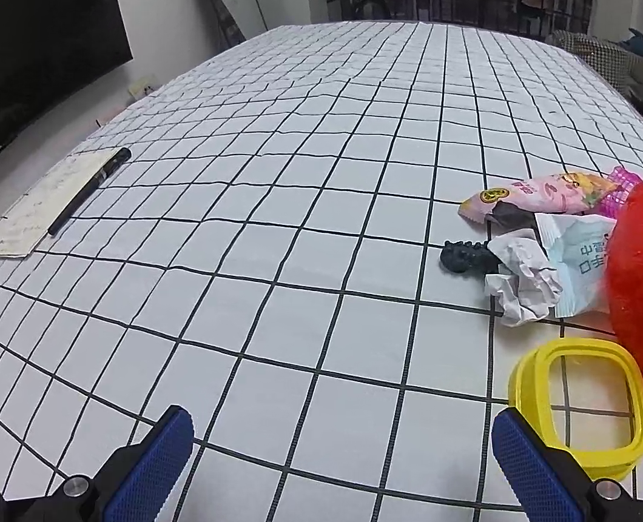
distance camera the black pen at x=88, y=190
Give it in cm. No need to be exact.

About 33 centimeters.

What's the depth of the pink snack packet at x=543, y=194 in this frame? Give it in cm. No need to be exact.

Its depth is about 21 centimeters.

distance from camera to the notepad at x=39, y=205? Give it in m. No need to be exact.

0.33 meters, roughly.

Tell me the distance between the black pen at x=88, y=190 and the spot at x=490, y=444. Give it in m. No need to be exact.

That's roughly 0.40 meters.

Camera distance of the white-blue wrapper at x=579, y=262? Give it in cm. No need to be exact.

Somewhere near 16 centimeters.

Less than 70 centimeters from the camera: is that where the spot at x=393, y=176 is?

yes

